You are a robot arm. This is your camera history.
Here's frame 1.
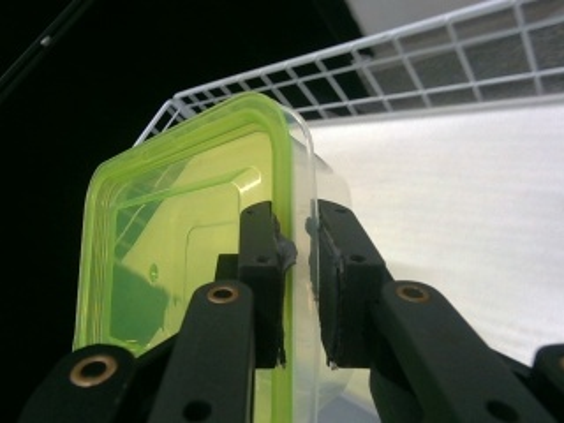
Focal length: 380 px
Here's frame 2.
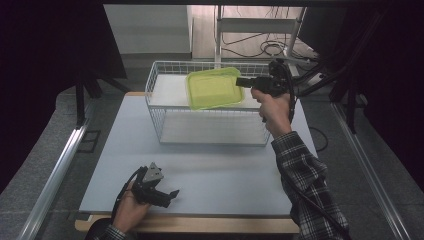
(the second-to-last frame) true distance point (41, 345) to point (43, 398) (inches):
50.1
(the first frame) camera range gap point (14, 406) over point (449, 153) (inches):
32.4
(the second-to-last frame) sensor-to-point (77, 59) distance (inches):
41.2
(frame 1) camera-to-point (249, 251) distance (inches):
3.3
